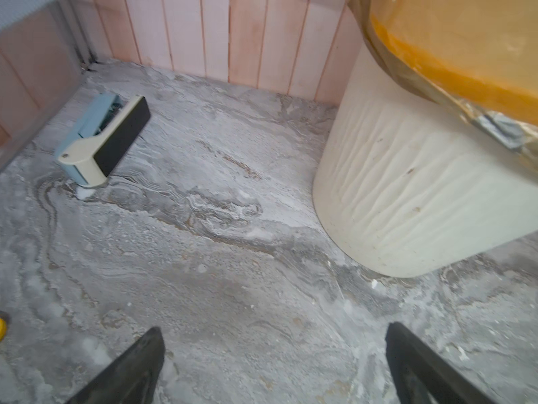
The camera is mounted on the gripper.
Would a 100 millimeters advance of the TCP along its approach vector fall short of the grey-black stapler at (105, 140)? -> Yes.
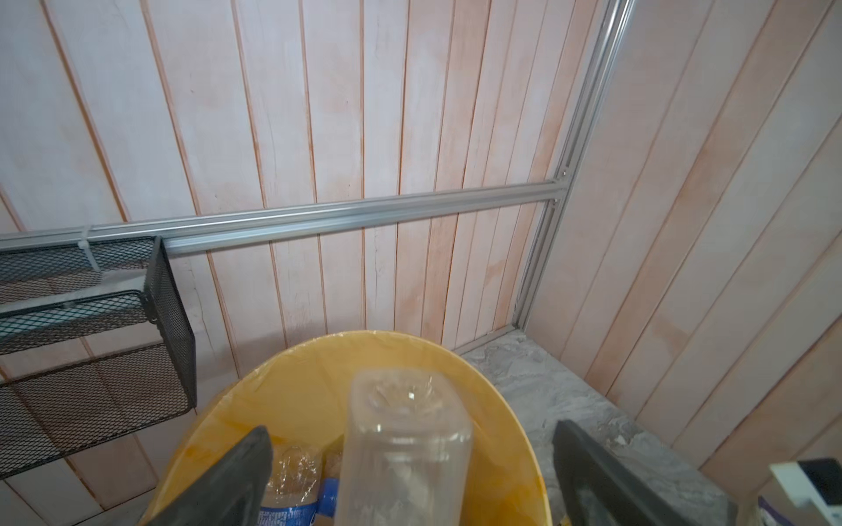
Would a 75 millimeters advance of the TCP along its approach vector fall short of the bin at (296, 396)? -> Yes.
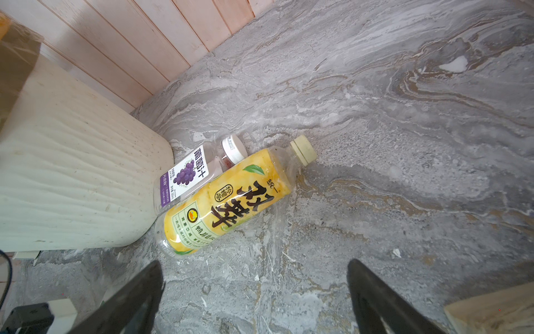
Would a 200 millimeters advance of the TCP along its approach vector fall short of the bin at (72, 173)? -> No.
